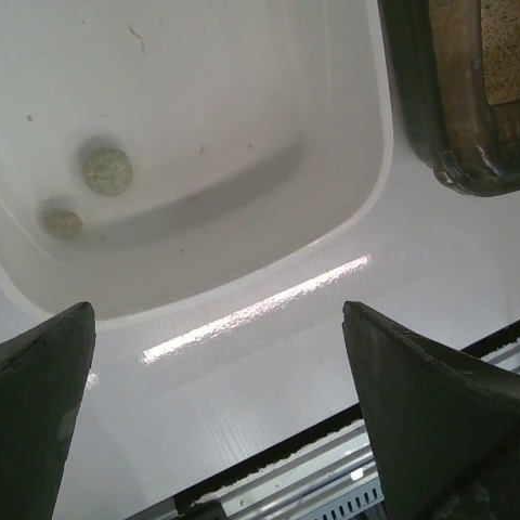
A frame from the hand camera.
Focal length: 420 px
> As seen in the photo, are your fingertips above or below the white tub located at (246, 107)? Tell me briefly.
In the photo, the fingertips are below the white tub located at (246, 107).
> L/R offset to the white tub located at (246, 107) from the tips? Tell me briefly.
0.8 inches to the right, roughly.
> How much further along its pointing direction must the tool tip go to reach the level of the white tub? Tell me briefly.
Still 8.7 inches.
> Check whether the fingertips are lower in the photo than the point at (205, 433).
No.
